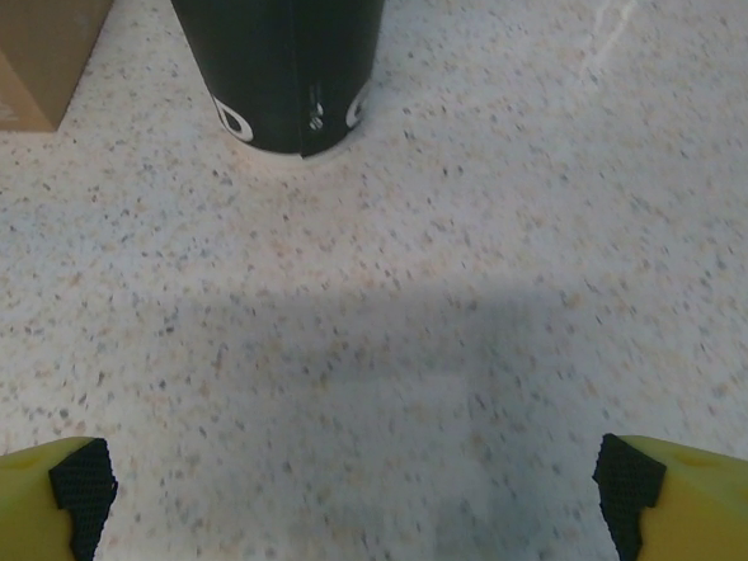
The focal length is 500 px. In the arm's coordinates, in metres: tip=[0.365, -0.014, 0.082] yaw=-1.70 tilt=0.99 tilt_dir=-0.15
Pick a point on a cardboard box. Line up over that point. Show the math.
Cardboard box: pixel (17, 28)
Where the gripper would land: (344, 503)
Offset right in the picture ≈ -0.131 m
Offset up in the picture ≈ 0.167 m
Picture right, in the arm's axes = (cos(yaw), sin(yaw)) = (cos(-1.70), sin(-1.70)) = (-0.129, -0.992)
Picture up, in the arm's axes = (-sin(yaw), cos(yaw)) = (0.992, -0.129)
Move = offset right * picture right + offset up * picture up = -0.131 * (-0.129, -0.992) + 0.167 * (0.992, -0.129) = (0.183, 0.108) m
Target = tip + move = (0.365, -0.014) + (0.183, 0.108) = (0.548, 0.094) m
Distance to move = sqrt(0.183^2 + 0.108^2) = 0.212 m
Lined up before the move (within 0.02 m)? 0.212 >= 0.02, so no
